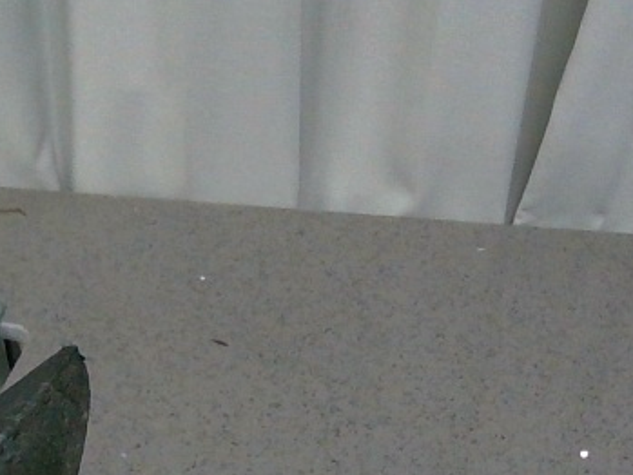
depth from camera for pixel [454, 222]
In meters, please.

0.650 meters

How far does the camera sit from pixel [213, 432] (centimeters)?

43.3 centimeters

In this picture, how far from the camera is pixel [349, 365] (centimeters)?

48.8 centimeters

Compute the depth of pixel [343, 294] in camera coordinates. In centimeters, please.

55.3 centimeters

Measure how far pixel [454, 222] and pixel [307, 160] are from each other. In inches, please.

5.6 inches

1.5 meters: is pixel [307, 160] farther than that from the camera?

no

